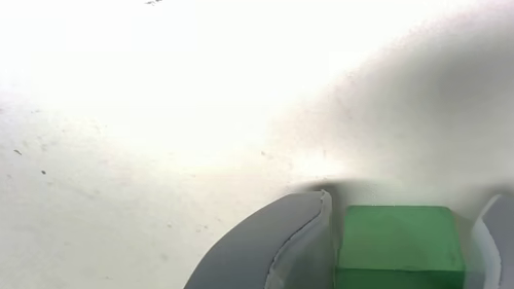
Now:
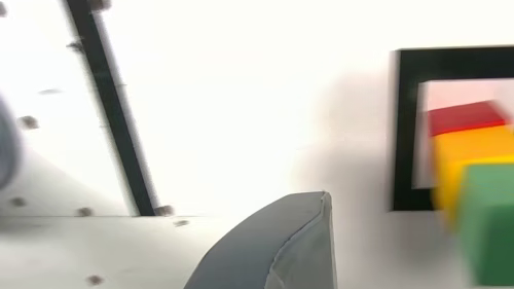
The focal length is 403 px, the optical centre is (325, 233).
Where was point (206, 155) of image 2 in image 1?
out of view
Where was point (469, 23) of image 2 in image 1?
out of view
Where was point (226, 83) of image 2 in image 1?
out of view
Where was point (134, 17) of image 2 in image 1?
out of view
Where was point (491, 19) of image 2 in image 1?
out of view
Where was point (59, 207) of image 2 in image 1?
out of view
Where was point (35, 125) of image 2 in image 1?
out of view
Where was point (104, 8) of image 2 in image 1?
out of view
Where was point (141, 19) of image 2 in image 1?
out of view
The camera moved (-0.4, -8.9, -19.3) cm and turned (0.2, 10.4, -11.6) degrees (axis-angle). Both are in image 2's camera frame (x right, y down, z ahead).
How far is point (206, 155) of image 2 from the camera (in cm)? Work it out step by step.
Same point in image 1: out of view, so can't triangulate
Depth ≈ 27.1 cm
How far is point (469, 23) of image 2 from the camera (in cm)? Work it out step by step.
Same point in image 1: out of view, so can't triangulate
Depth ≈ 21.9 cm
